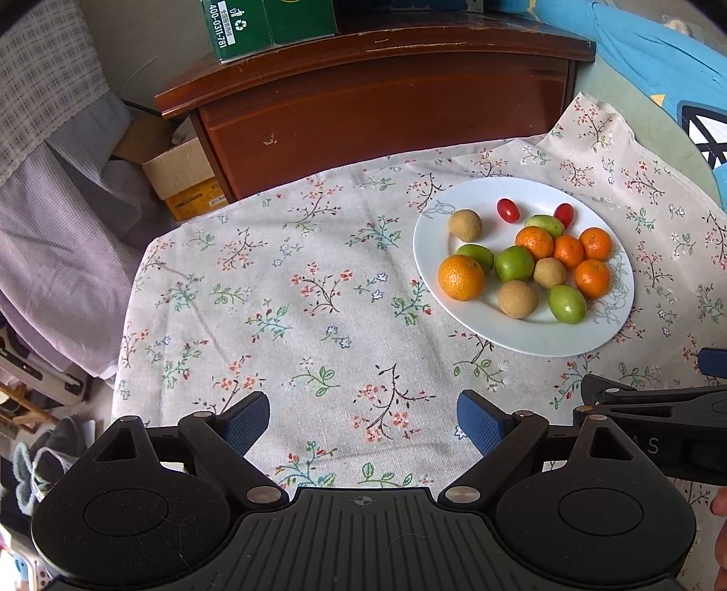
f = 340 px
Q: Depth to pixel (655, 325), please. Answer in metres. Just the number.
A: 0.209
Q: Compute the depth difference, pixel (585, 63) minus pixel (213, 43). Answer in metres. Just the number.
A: 0.059
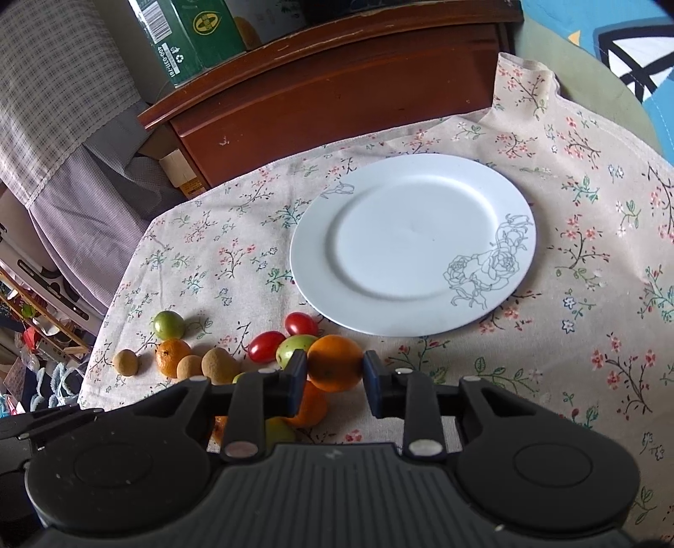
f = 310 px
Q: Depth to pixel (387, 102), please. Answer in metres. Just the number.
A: 0.328
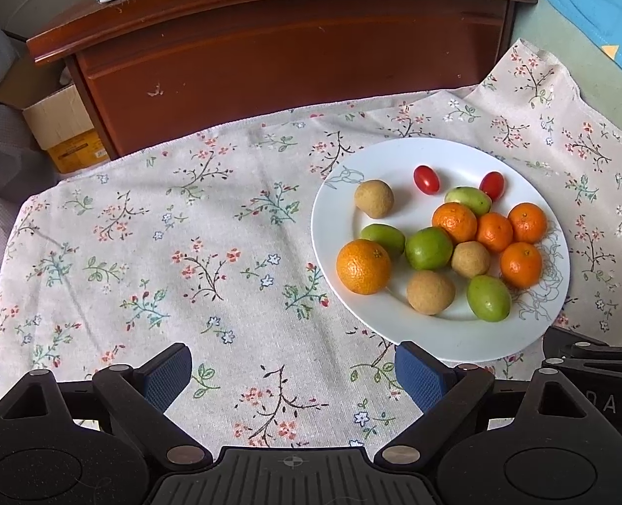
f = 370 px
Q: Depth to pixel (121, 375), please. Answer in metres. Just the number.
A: 0.090
